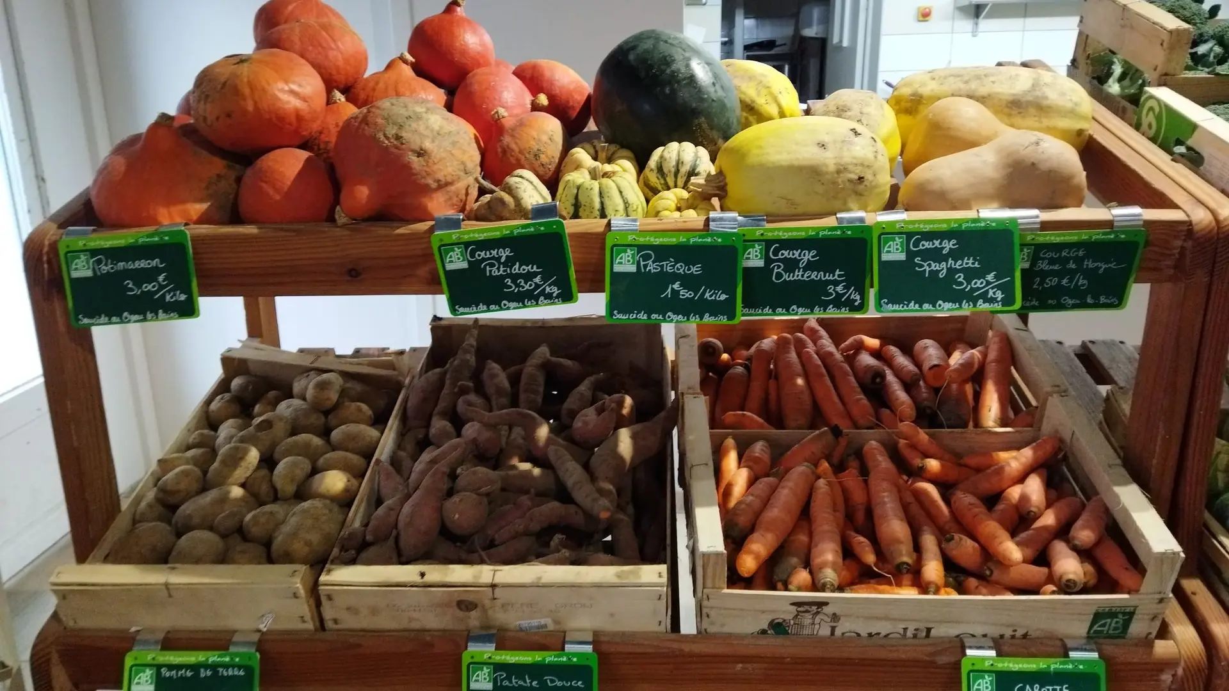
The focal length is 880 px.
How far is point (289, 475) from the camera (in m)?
1.288
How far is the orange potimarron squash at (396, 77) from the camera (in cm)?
123.9
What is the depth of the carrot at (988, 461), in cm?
130.0
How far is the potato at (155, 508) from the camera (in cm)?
124.2
